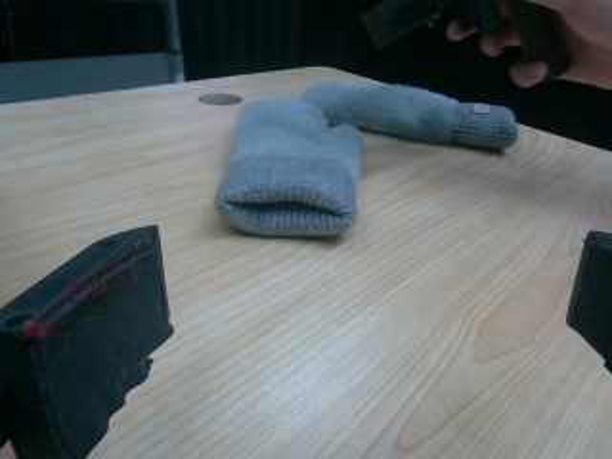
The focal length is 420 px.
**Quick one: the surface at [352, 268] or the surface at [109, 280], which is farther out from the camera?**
the surface at [352, 268]

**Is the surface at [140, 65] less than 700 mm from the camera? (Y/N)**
N

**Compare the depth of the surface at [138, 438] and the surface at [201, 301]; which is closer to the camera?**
the surface at [138, 438]

